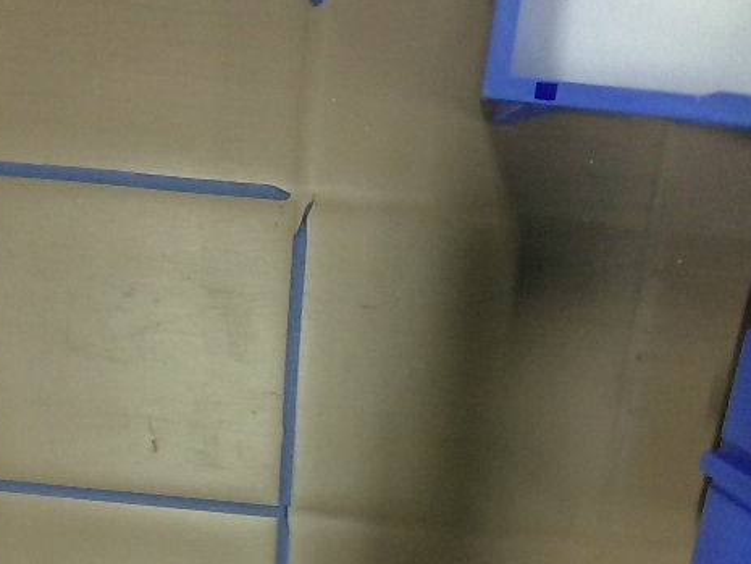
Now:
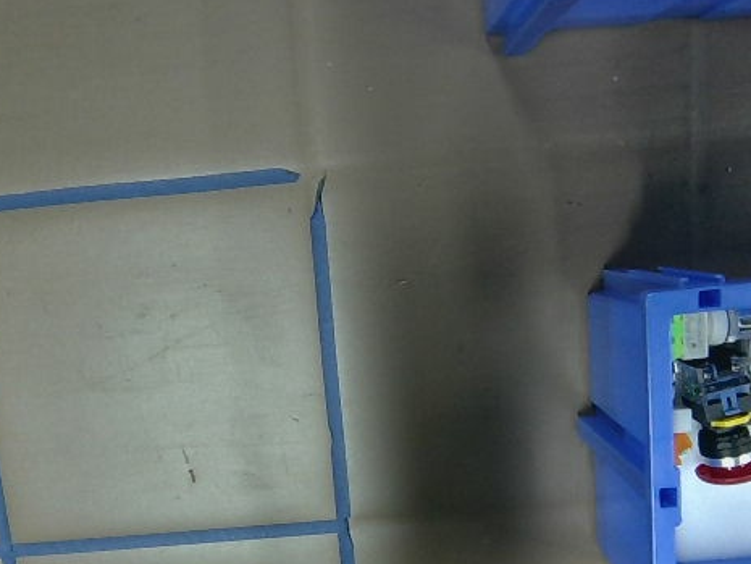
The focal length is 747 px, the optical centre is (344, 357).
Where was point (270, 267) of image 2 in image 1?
[252, 273]
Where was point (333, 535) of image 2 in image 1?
[273, 519]
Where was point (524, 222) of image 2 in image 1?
[487, 273]
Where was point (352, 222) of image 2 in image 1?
[333, 246]
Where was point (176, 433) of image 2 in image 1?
[145, 406]
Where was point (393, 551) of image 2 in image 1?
[321, 541]
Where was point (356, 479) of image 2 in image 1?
[299, 473]
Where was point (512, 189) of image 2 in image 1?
[482, 243]
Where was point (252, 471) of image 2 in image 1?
[208, 450]
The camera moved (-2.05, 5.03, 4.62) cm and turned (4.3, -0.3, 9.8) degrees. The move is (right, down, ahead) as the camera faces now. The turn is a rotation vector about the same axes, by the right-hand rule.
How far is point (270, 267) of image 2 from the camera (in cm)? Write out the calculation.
Same point in image 1: (252, 273)
Lens distortion: small
With the camera's turn undone = (252, 273) rotated by (-4.3, 0.3, -9.8) degrees = (248, 346)
Disparity in y = 346 − 267 = 79 px
Pixels from centre = 346 − 357 = -11 px
Depth = (focal length × move down − pixels from centre × move ahead) / disparity = (747 × 5.03 − (-11) × 4.62) / 79 = (3757.41 − (-50.82)) / 79 = 3808.23 / 79 = 48.2 cm
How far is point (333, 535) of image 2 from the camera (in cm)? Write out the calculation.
Same point in image 1: (273, 519)
Lens distortion: small
With the camera's turn undone = (273, 519) rotated by (-4.3, 0.3, -9.8) degrees = (310, 588)
Disparity in y = 588 − 535 = 53 px
Pixels from centre = 588 − 357 = 231 px
Depth = (focal length × move down − pixels from centre × move ahead) / disparity = (747 × 5.03 − 231 × 4.62) / 53 = (3757.41 − 1067.22) / 53 = 2690.19 / 53 = 50.8 cm
